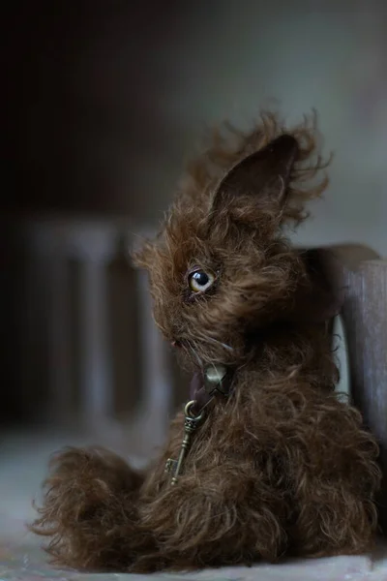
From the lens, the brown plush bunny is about 404 mm away.
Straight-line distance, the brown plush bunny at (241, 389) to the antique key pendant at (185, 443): 31 mm.
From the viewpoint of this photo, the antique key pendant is 412 mm away.
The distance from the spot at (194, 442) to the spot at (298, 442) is 41 mm.
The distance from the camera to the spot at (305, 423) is 393 mm.
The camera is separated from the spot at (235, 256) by 398 mm.
